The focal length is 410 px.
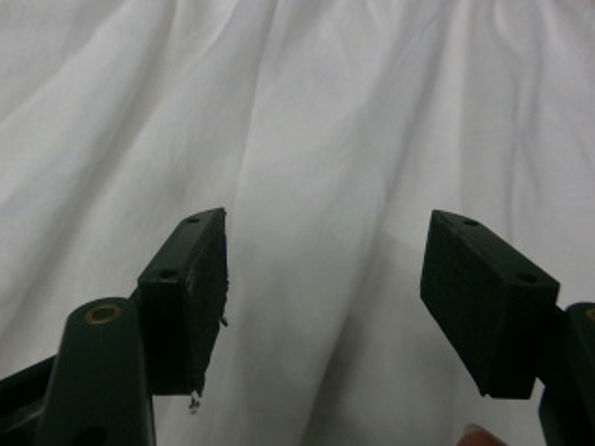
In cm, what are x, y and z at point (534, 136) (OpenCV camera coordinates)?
(10.3, -3.8, 17.9)

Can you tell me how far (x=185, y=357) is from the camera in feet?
0.24

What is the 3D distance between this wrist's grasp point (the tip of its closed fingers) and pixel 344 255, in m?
0.04

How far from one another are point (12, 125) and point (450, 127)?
18.5cm

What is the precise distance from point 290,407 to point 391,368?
0.114 ft

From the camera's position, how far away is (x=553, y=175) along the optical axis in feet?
0.55

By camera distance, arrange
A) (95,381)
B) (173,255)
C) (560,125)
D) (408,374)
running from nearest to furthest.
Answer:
(95,381) → (173,255) → (408,374) → (560,125)

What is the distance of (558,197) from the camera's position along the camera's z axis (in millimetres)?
163

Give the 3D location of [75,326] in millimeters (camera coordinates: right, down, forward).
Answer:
(-36, 17, 63)

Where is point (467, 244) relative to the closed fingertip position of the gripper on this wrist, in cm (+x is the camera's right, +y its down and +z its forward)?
(3.0, -0.2, -2.8)

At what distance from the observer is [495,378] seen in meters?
0.07

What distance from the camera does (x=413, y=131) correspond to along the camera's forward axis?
17.5 cm

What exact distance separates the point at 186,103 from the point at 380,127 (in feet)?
0.28

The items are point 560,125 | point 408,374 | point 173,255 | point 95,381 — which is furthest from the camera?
point 560,125

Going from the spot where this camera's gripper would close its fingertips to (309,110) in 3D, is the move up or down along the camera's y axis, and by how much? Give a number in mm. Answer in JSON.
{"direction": "up", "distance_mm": 56}

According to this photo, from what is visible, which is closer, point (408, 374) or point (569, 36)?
point (408, 374)

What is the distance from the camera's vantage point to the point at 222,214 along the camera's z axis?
0.337 feet

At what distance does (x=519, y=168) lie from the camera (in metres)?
0.17

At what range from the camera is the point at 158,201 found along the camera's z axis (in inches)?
5.99

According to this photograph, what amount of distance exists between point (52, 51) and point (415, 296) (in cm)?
19.2

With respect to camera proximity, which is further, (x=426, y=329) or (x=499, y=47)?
(x=499, y=47)

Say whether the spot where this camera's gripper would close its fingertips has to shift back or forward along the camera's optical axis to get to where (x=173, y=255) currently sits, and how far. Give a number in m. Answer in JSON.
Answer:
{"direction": "back", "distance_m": 0.035}

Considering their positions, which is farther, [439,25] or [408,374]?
[439,25]

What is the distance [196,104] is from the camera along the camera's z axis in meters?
0.17

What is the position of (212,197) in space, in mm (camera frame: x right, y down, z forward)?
(-33, -10, 156)

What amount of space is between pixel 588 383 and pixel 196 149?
0.474ft

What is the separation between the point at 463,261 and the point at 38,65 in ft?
0.64
